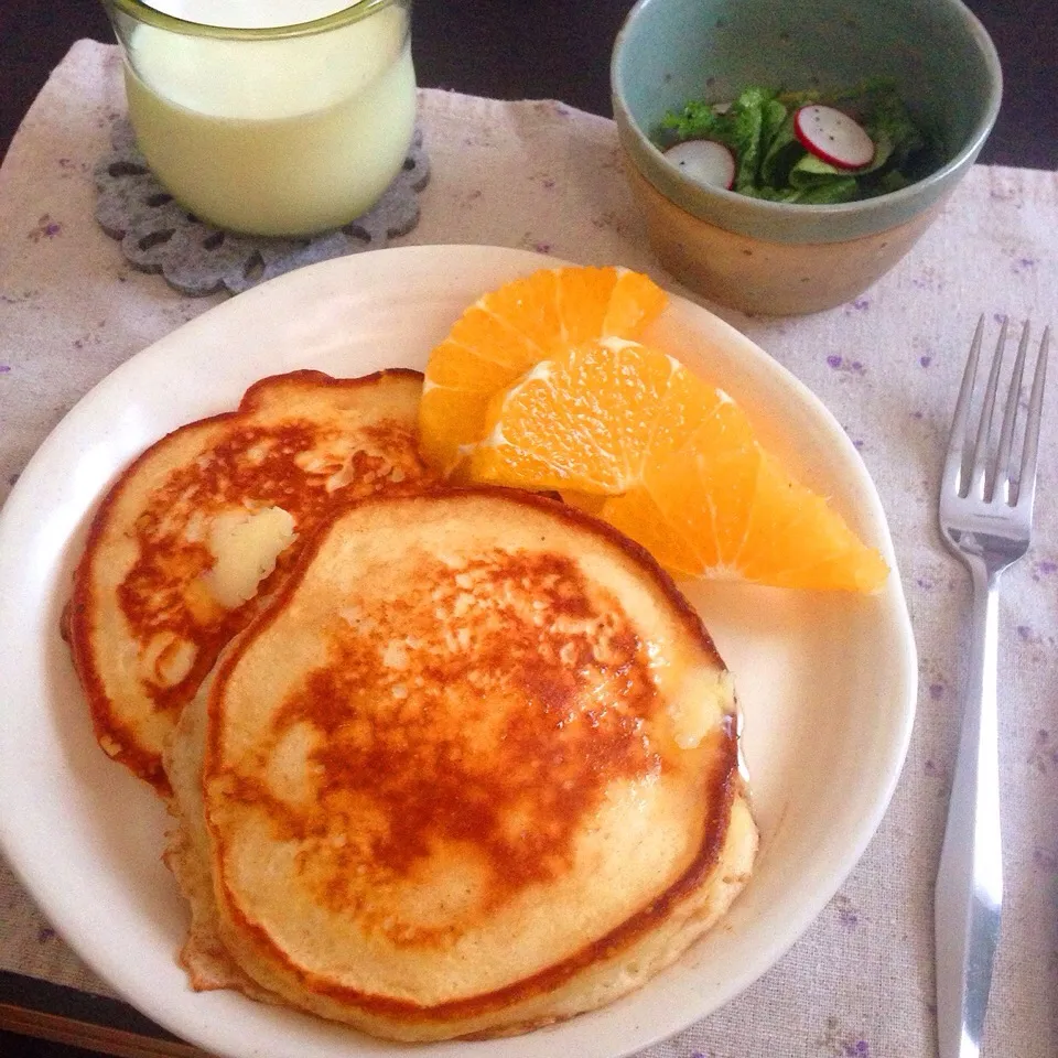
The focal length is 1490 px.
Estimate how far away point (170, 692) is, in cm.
34.6
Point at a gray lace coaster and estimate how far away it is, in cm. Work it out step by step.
Position in the image: (220, 249)
Endpoints: (98, 219), (412, 226)
Apparent span = sqrt((412 - 98)^2 + (226 - 219)^2) = 314 px
Actual span: about 9.2 cm
Distance from the camera = focal length * actual span / apparent span = 1490 * 9.2 / 314 = 43.7 cm
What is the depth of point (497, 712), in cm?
33.1
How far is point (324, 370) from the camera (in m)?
0.404
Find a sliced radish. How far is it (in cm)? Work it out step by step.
Position in the image: (833, 137)
Endpoints: (794, 115), (872, 160)
Apparent span = sqrt((872 - 794)^2 + (160 - 115)^2) = 90 px
Actual span: about 2.5 cm
Distance from the camera = focal length * actual span / apparent span = 1490 * 2.5 / 90 = 41.4 cm
